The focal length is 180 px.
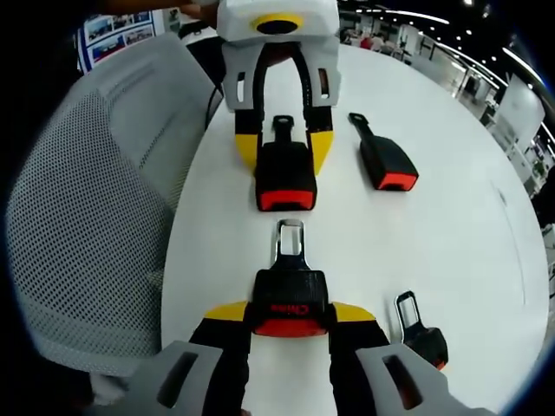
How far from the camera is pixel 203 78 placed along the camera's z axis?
0.264m

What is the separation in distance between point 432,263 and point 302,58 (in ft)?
0.759

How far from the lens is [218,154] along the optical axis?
210mm

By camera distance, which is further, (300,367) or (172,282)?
(172,282)

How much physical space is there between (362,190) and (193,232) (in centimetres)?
17.6

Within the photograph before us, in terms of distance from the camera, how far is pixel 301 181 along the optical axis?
154mm

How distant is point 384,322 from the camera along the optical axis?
11.9cm

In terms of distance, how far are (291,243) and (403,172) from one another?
133 millimetres

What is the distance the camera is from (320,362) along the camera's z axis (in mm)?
106

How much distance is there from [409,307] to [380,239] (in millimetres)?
73

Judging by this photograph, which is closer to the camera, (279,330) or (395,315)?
(279,330)

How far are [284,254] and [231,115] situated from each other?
23.6cm

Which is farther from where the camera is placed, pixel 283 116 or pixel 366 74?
pixel 366 74

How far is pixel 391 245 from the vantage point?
153mm

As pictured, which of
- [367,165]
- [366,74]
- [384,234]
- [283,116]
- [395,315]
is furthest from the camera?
[366,74]

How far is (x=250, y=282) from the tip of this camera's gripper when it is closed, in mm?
34

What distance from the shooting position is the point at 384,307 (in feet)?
0.413

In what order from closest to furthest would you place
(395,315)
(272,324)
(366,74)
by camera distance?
(272,324) < (395,315) < (366,74)

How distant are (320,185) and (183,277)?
0.159 meters

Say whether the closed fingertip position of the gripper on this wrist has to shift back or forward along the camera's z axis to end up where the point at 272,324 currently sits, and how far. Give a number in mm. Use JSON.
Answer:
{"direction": "back", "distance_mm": 26}

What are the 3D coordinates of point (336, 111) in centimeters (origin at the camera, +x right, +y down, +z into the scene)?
(8.9, -17.4, 26.7)

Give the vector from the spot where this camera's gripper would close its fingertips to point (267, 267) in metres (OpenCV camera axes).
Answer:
(-0.017, -0.019, 0.020)

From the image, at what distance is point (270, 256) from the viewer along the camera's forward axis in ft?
0.491

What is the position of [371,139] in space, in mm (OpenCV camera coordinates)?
(104, -88, 186)

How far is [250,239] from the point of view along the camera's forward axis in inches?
6.18

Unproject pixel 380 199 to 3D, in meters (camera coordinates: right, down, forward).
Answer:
(0.104, -0.016, 0.178)

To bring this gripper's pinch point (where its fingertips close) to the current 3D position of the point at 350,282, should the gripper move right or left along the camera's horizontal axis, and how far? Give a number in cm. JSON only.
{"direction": "right", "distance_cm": 5.2}
